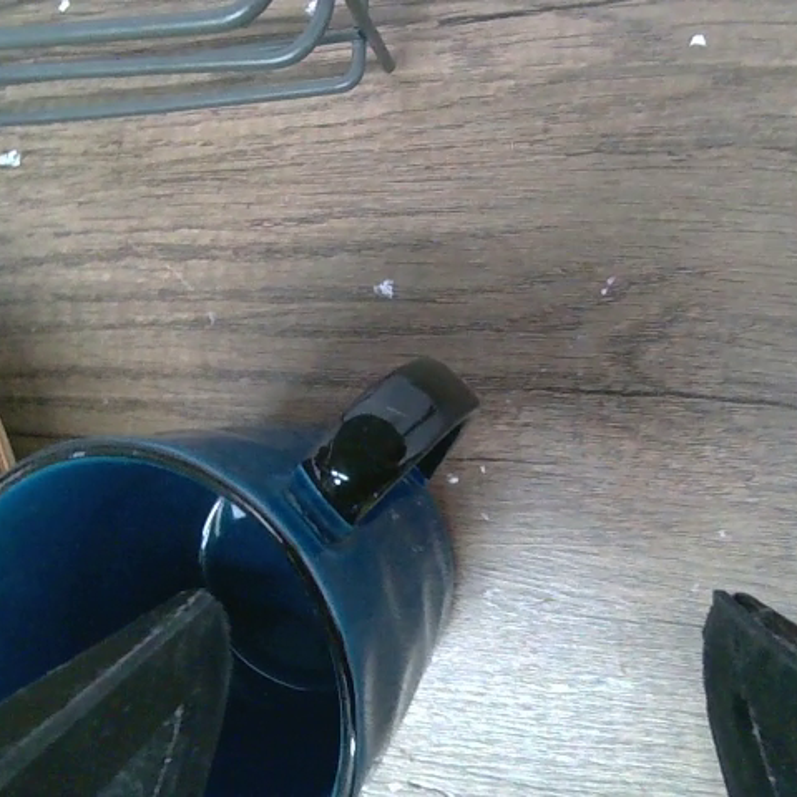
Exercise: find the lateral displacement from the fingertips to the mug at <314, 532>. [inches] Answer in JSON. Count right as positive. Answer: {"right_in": -1.0}
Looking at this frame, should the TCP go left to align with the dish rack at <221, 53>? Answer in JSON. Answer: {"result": true}
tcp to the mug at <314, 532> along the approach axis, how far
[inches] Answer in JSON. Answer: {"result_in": 0.7}
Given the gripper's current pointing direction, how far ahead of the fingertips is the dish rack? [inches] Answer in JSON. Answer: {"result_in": 5.9}
